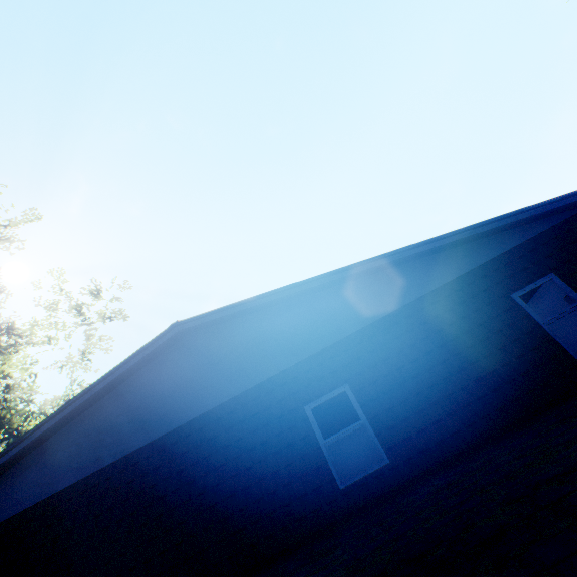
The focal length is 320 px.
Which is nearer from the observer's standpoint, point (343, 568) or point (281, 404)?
point (343, 568)

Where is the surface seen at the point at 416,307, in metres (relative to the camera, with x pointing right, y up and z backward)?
(2.91, -0.43, -7.19)

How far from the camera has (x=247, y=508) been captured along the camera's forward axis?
6152mm

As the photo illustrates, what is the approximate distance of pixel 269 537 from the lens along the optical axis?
19.2 ft

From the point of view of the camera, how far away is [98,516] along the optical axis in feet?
22.3

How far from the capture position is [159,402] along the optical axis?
303 inches

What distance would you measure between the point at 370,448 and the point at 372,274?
10527mm

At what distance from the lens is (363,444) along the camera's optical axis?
1500 centimetres

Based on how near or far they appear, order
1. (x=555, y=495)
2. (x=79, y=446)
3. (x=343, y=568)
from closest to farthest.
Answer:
(x=555, y=495) → (x=343, y=568) → (x=79, y=446)

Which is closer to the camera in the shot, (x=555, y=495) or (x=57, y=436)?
(x=555, y=495)

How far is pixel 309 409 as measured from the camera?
672 centimetres

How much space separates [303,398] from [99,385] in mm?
4867

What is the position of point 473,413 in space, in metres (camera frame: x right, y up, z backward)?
(3.44, -2.33, -5.91)

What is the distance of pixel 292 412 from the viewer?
679cm

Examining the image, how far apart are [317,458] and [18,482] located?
706cm

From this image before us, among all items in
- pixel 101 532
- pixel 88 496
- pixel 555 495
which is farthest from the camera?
pixel 88 496

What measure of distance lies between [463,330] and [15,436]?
56136 millimetres

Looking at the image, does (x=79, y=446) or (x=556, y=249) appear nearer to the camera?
(x=556, y=249)

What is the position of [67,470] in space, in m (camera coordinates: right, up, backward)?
(-5.01, -4.13, -7.48)

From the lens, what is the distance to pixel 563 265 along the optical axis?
22.3 feet

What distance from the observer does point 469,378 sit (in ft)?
20.4

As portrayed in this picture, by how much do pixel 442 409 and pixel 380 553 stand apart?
2934mm

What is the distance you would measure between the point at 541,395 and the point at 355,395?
334 centimetres
